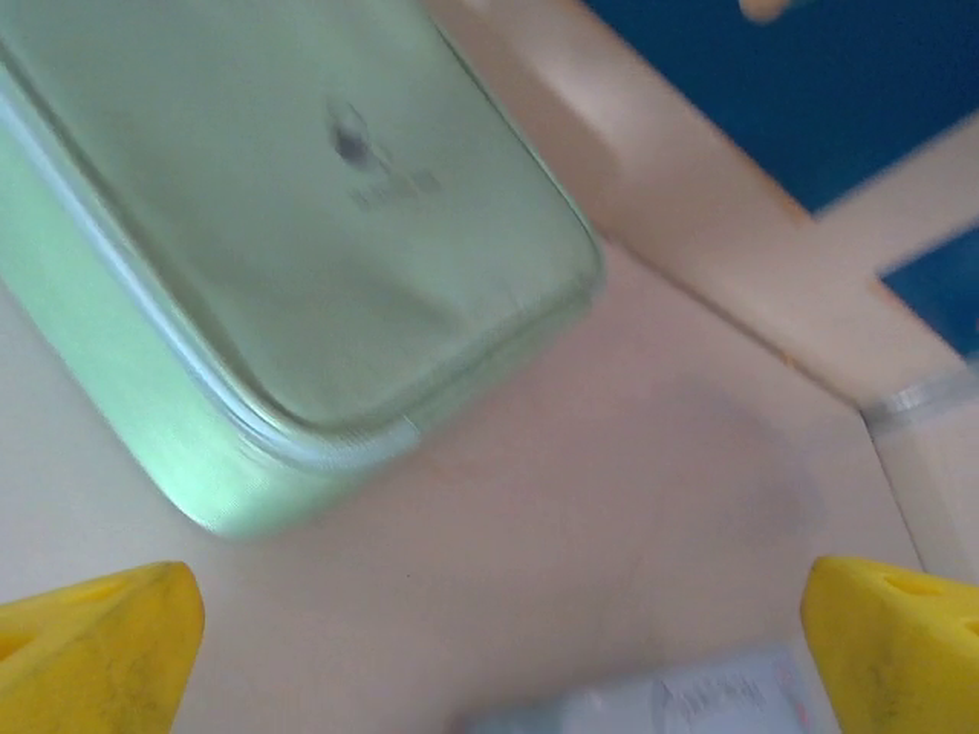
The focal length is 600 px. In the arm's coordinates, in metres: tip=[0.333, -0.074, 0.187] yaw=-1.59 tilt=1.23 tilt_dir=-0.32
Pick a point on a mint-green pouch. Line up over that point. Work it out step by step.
Mint-green pouch: pixel (283, 237)
Where the gripper would land: (174, 722)
Error right in the picture ~ -0.033 m (as if seen from straight overhead; perspective puts the point's pixel right of the landing spot)
Error up in the picture ~ 0.138 m
Picture right, in the arm's axes = (cos(yaw), sin(yaw)) = (cos(-1.59), sin(-1.59)) = (-0.019, -1.000)
Picture up, in the arm's axes = (-sin(yaw), cos(yaw)) = (1.000, -0.019)
Move = error right * picture right + error up * picture up = -0.033 * (-0.019, -1.000) + 0.138 * (1.000, -0.019) = (0.139, 0.030) m
Goal = tip + move = (0.333, -0.074) + (0.139, 0.030) = (0.472, -0.044) m
Length of the move = sqrt(0.139**2 + 0.030**2) = 0.142 m
Lined up before moving (within 0.02 m)? 0.142 >= 0.02, so no
